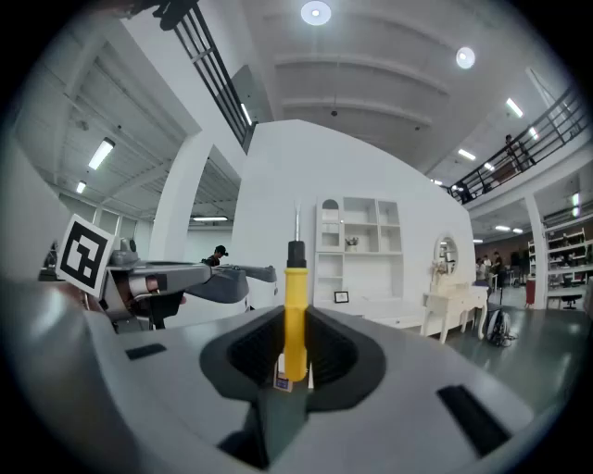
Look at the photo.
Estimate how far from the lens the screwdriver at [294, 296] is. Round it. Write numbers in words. Eleven centimetres
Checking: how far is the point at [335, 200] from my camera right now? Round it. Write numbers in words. One hundred forty-nine centimetres
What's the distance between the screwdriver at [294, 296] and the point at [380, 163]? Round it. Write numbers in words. Two hundred forty-seven centimetres
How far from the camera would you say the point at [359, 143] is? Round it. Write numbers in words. One hundred ninety-four centimetres
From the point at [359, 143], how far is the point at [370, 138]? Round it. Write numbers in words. Three hundred fourteen centimetres
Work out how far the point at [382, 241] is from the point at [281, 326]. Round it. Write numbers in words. One hundred eighty-five centimetres
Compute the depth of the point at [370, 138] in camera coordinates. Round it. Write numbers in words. Three hundred ninety-four centimetres
